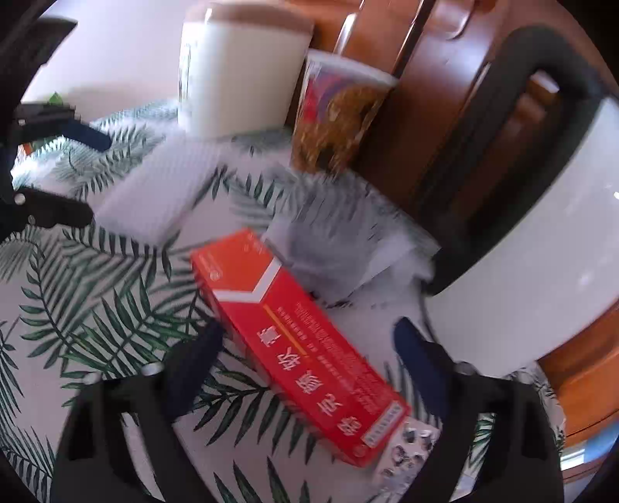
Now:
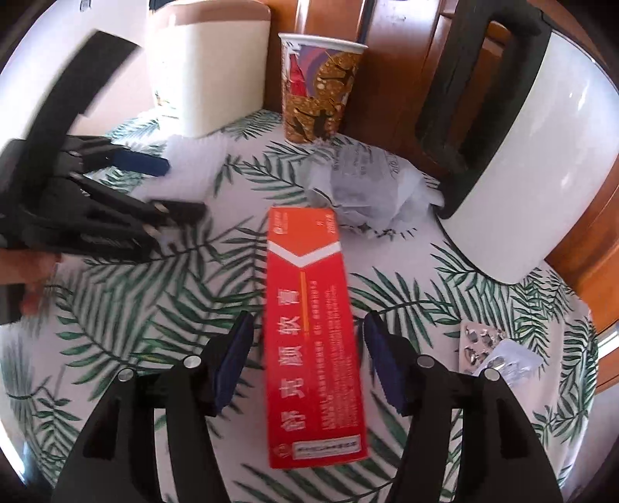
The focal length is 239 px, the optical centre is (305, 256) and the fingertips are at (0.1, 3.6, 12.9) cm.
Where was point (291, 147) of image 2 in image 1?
[291, 174]
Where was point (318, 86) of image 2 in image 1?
[330, 116]
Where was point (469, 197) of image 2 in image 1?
[463, 278]
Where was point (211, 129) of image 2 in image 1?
[224, 133]
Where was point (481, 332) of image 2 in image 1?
[421, 433]
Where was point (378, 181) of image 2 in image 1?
[347, 247]
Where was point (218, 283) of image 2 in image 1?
[158, 299]
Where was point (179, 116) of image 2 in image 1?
[193, 114]
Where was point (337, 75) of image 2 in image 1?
[353, 109]
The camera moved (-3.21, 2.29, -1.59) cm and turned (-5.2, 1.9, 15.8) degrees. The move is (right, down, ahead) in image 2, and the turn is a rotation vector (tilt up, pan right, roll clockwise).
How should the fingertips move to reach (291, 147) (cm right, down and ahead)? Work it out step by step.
Match in image 1: (291, 174)
Lens distortion: small
Corrected for the turn = (291, 174) rotated by (5.2, -1.9, -15.8) degrees = (257, 157)
Parallax in x = 257 − 291 = -34 px
Pixels from centre = 257 − 305 = -48 px
Depth = (focal length × move right − pixels from centre × move ahead) ÷ parallax = (239 × (-3.21) − (-48) × (-1.59)) ÷ (-34) = (-767.19 − 76.32) ÷ (-34) = -843.51 ÷ (-34) = 24.8 cm
Right of the camera ≈ -1.6 cm
Down from the camera ≈ -12.2 cm
From the fingertips = (right, down, depth) − fingertips = (-1.6, -12.2, 24.8) − (0.1, 3.6, 12.9) = (-1.7, -15.8, 11.9) cm
Between the fingers? no
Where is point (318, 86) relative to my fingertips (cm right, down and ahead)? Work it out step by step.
Match in image 1: (330, 116)
Lens distortion: too large to triangulate
Depth by eye ≈ 18.4 cm
Right of the camera ≈ 1.2 cm
Down from the camera ≈ -16.1 cm
From the fingertips = (right, down, depth) − fingertips = (1.2, -16.1, 18.4) − (0.1, 3.6, 12.9) = (1.1, -19.7, 5.5) cm
Between the fingers? no
